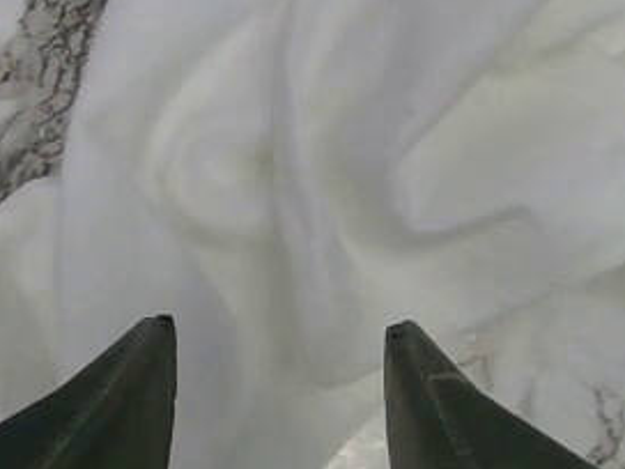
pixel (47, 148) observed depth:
242 mm.
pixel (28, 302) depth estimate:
250 mm.
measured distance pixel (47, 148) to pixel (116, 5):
49 mm.
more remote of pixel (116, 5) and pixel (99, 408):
Pixel (116, 5).
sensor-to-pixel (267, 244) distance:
229 mm.
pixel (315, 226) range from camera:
220 mm.
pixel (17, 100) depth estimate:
239 mm.
